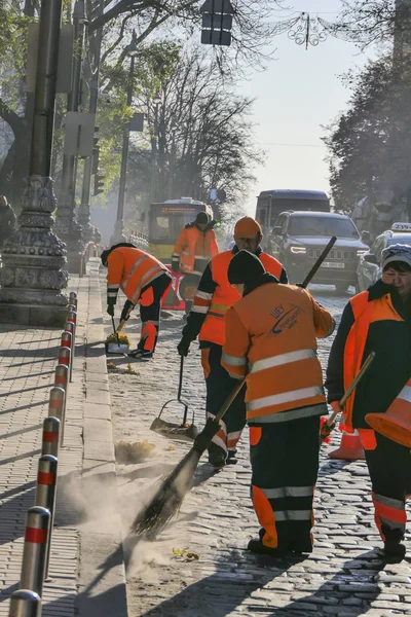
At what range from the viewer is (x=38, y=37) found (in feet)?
55.6

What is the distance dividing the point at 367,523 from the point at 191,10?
22.3 m

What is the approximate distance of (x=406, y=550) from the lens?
6.97 meters

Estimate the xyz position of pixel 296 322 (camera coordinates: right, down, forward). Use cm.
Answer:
(44, 7, 672)

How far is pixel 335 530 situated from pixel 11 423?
265 cm

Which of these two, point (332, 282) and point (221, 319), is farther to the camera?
point (332, 282)

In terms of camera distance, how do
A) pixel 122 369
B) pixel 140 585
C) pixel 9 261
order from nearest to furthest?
pixel 140 585, pixel 122 369, pixel 9 261

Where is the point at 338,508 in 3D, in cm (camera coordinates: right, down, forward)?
(77, 115, 791)

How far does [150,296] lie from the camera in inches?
599

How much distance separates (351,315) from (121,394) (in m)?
5.72

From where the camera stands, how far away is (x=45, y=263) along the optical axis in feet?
56.3

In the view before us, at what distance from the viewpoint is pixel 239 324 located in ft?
22.0

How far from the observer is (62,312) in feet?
55.7

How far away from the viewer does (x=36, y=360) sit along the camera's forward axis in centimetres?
1297

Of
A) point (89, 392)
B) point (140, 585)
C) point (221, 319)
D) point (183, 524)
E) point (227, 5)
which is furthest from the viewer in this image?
point (227, 5)

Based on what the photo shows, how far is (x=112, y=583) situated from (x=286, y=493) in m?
1.44

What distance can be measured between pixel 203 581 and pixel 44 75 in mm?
11593

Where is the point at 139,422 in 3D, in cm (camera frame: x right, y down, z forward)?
(-52, 89, 1082)

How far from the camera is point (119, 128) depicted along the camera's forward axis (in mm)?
51406

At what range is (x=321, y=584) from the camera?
6234 mm

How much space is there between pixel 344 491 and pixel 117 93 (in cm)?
3521

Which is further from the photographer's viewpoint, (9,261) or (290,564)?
(9,261)

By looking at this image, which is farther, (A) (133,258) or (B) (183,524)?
(A) (133,258)
